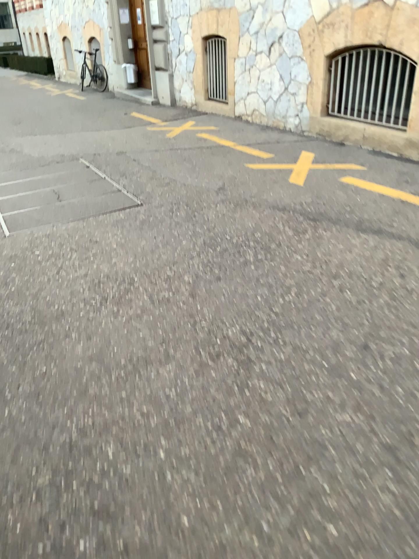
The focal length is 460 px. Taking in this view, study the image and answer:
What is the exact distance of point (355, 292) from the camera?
2486mm

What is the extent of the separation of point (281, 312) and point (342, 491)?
1.05m

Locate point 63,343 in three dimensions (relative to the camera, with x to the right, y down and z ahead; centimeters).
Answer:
(-73, 35, 232)

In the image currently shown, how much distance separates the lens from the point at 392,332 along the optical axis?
216cm

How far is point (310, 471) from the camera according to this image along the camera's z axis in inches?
60.6

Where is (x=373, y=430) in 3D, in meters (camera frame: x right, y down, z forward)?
(0.60, 0.57, 1.68)

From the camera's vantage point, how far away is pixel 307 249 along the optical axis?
3.00m

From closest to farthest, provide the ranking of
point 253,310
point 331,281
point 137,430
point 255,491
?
point 255,491 → point 137,430 → point 253,310 → point 331,281

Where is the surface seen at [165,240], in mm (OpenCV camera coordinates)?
(-308, -239, 3330)

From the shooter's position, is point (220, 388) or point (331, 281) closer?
point (220, 388)

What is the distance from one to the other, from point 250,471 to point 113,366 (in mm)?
840

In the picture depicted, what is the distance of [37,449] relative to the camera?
5.67ft

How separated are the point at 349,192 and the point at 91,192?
2433 millimetres

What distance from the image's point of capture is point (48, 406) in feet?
6.33

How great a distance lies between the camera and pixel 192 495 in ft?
4.90

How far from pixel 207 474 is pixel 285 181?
3256 millimetres

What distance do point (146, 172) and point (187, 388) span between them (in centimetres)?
347

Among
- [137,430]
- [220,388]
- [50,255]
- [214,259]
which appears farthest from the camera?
[50,255]

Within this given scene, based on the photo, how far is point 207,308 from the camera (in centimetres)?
249

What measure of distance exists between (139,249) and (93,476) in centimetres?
186

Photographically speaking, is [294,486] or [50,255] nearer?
[294,486]

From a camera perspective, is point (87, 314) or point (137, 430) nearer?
point (137, 430)

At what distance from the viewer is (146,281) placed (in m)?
2.80
